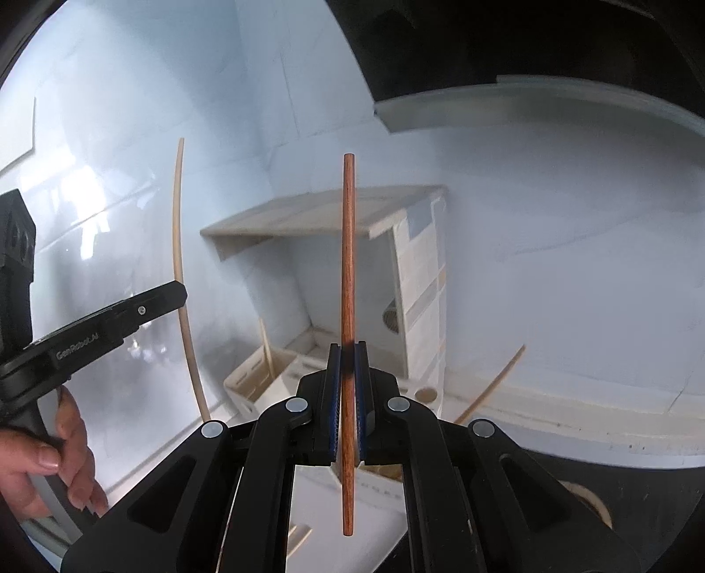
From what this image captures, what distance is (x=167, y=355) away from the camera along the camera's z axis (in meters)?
0.322

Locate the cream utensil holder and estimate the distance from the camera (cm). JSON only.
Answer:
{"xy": [256, 379], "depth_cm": 28.4}

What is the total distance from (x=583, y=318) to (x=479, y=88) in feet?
0.840

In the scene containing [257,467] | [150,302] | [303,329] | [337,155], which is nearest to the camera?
[257,467]

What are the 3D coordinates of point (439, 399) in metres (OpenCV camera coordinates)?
(0.071, 0.090, 0.198)

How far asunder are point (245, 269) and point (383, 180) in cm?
25.9

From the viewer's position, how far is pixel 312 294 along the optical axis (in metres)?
0.499

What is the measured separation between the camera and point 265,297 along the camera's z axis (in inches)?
18.00

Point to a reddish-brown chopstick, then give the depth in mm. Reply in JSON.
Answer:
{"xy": [348, 247], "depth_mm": 126}

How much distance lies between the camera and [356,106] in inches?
10.35

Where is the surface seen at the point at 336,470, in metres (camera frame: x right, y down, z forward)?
(-0.015, 0.191, 0.238)

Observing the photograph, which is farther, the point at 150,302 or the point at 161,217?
the point at 161,217

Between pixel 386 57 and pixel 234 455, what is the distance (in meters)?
0.226

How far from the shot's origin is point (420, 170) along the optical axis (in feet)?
0.863

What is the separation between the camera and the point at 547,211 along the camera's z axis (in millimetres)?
200

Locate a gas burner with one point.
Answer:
[591,503]

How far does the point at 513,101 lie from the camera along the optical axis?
11.5cm

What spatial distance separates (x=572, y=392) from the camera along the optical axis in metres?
0.255

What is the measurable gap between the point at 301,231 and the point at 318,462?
165mm

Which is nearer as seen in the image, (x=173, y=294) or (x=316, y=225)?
(x=173, y=294)
